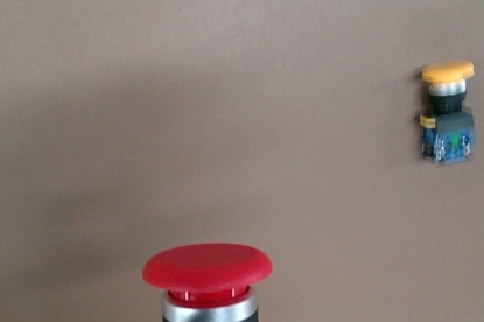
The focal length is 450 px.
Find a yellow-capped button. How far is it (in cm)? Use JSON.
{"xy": [455, 70], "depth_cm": 35.4}
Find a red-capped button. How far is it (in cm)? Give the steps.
Pixel: (205, 273)
Edge pixels: (144, 274), (268, 274)
Size in the image = 268 - 144 = 124 px
Real size ~ 3.8 cm
Depth = focal length * real size / size in the image = 450 * 3.8 / 124 = 13.8 cm
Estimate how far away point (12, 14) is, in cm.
32.8
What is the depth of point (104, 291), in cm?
41.7
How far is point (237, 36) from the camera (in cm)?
35.1
